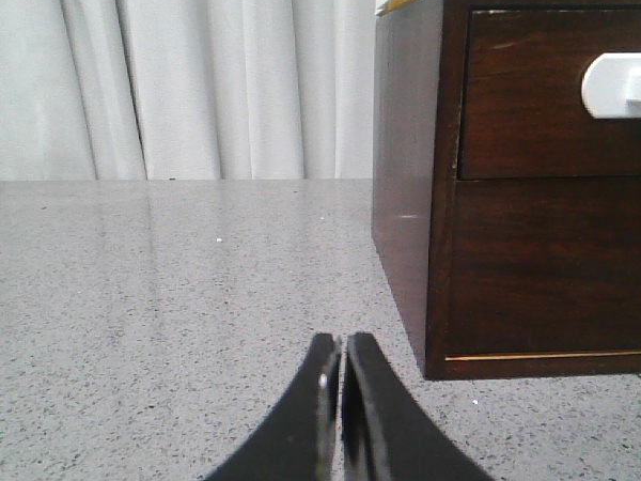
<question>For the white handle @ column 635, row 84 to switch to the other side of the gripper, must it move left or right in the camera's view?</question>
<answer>left</answer>
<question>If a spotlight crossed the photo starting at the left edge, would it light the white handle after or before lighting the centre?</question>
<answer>after</answer>
